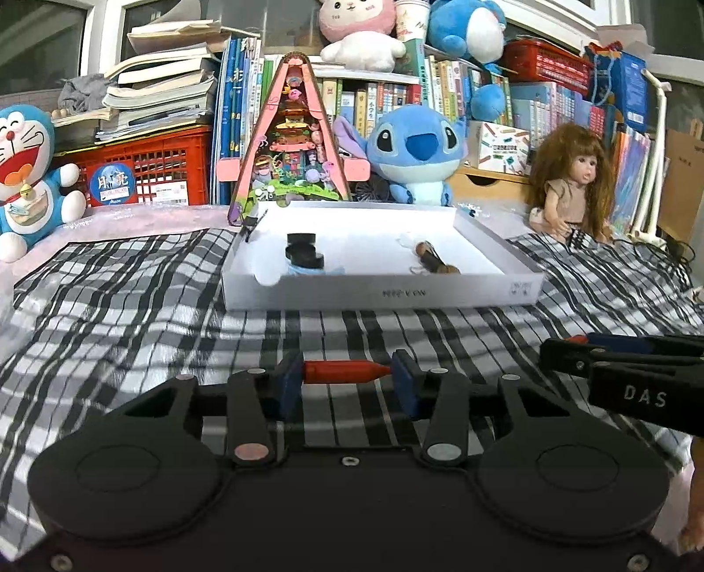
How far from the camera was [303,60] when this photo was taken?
356mm

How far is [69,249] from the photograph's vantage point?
13.22 inches

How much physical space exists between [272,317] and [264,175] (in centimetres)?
26.9

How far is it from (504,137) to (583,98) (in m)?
0.30

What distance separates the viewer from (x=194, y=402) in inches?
3.14

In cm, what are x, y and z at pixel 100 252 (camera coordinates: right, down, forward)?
(-31.8, -3.1, 33.1)

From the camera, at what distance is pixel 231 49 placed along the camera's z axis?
0.41 meters

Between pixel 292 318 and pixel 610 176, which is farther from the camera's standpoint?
pixel 610 176

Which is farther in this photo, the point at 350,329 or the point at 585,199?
the point at 585,199

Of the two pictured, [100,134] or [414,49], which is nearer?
[100,134]

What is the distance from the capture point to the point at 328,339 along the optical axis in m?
0.24

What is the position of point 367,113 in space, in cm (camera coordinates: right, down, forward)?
(3.2, -29.5, 54.2)

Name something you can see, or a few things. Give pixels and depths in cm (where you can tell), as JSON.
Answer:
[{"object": "blue plush", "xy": [414, 150], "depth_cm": 43.1}, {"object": "white tray", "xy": [383, 297], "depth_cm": 26.7}, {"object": "red crayon-like stick", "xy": [346, 371]}, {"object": "doll", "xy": [572, 185], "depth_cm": 50.1}, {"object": "checked cloth", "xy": [132, 308], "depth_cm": 24.2}]

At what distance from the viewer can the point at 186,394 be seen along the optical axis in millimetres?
79

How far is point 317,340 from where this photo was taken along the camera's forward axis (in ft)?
0.78

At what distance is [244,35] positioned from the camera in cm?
47.1

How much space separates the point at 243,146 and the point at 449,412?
53.0 cm

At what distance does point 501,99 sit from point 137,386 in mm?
687
